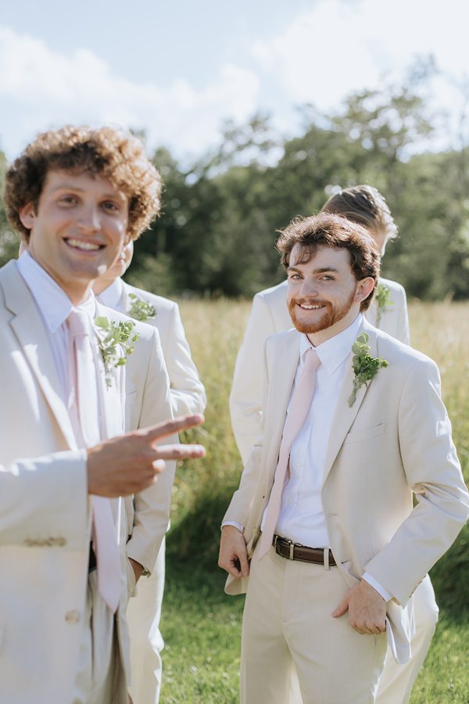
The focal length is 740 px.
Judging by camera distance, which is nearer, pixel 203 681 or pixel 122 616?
pixel 122 616

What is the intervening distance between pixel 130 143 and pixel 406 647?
2.08 metres

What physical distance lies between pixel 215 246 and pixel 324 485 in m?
35.2

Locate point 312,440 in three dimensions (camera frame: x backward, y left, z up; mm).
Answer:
(-3008, -316, -357)

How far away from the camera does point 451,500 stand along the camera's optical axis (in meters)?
2.80

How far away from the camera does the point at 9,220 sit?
8.07 feet

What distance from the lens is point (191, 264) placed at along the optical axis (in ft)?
127

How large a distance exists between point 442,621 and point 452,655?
496mm

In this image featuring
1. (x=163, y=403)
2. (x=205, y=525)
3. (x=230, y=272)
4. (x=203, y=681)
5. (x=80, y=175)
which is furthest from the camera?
(x=230, y=272)

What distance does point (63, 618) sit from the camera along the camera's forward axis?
205 centimetres

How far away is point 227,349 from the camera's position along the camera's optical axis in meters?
8.37

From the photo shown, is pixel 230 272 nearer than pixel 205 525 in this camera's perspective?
No

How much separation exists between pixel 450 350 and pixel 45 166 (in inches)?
240

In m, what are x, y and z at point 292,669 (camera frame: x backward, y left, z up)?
(-3.14, -0.25, -1.35)

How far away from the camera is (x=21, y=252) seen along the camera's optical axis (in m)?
2.83

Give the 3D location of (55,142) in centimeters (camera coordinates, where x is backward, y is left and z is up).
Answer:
(-218, 52, 61)

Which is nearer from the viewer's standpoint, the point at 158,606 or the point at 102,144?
the point at 102,144

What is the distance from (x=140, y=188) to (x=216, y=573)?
4.97 m

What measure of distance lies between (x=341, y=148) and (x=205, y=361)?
33122 millimetres

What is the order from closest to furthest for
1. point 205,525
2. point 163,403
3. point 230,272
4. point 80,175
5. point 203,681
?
point 80,175, point 163,403, point 203,681, point 205,525, point 230,272

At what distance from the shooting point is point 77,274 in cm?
220

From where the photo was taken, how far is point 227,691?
183 inches

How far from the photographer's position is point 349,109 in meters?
38.8
